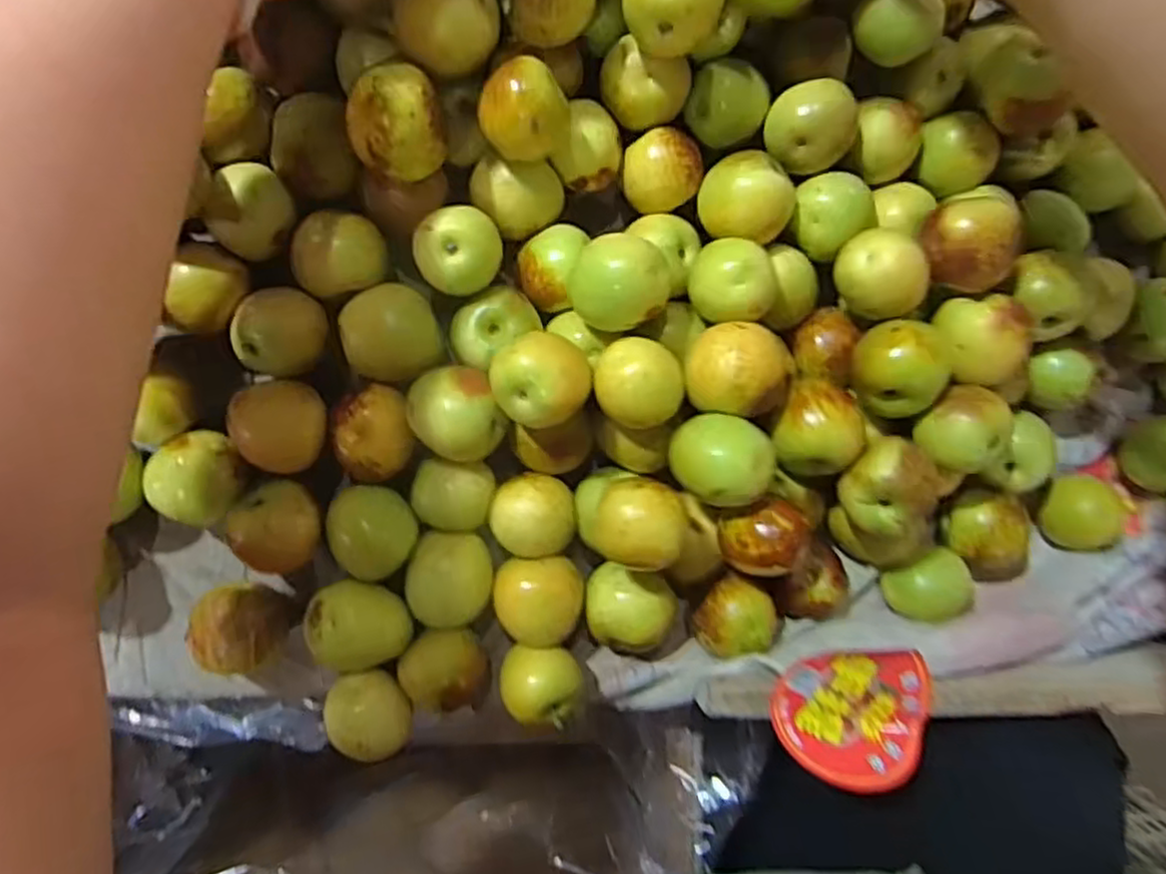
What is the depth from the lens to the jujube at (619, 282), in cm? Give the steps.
Edge pixels: (566, 283), (671, 283)
Physical span parallel to the image plane ≈ 4.6 cm
Span in the image = 671 - 566 = 105 px
Focal length ≈ 740 px
Distance from the camera = focal length × physical span / span in the image = 740 × 4.6 / 105 = 32.4 cm
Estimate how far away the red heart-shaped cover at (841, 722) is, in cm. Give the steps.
Edge pixels: (770, 719), (929, 719)
Physical span parallel to the image plane ≈ 7.2 cm
Span in the image = 929 - 770 = 159 px
Distance from the camera = focal length × physical span / span in the image = 740 × 7.2 / 159 = 33.5 cm
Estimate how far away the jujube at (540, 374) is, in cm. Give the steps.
Edge pixels: (489, 380), (592, 380)
Physical span parallel to the image plane ≈ 4.5 cm
Span in the image = 592 - 489 = 103 px
Distance from the camera = focal length × physical span / span in the image = 740 × 4.5 / 103 = 32.3 cm
